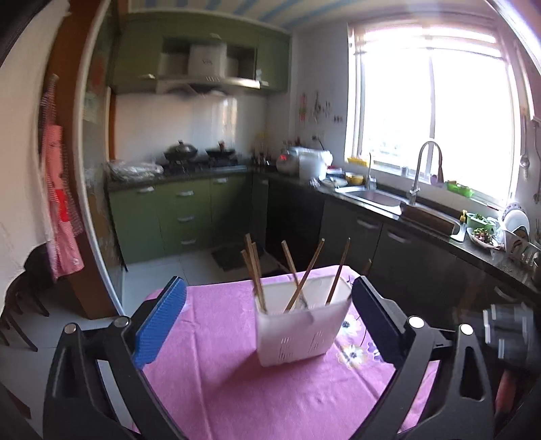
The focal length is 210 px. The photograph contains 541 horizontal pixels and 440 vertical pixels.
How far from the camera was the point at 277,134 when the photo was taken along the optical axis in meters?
2.204

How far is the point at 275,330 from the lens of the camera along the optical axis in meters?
0.260

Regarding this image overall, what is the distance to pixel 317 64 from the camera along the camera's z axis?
1.597 meters

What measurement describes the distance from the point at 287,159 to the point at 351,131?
0.635 m

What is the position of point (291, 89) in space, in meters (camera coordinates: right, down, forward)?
(0.247, -1.413, 1.899)

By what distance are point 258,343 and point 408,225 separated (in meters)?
0.814

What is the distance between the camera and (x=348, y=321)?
0.409 metres

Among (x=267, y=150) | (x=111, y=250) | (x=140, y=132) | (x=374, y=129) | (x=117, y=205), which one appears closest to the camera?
(x=111, y=250)

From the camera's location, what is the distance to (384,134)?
1392 mm

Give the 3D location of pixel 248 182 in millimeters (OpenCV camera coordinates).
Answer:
(-184, -368, 1902)

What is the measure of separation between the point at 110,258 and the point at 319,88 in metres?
2.293

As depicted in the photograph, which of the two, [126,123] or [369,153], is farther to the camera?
[126,123]

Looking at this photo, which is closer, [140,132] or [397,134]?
[397,134]

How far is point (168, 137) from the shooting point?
5.942 ft

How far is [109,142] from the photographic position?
1.427m

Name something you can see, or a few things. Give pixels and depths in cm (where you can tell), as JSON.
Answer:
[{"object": "pink flowered tablecloth", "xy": [220, 372], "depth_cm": 28.7}, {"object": "white slotted utensil holder", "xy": [304, 325], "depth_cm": 26.9}, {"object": "sink", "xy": [379, 200]}]

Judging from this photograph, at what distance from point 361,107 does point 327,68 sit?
1.707 feet

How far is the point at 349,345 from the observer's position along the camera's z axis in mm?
346
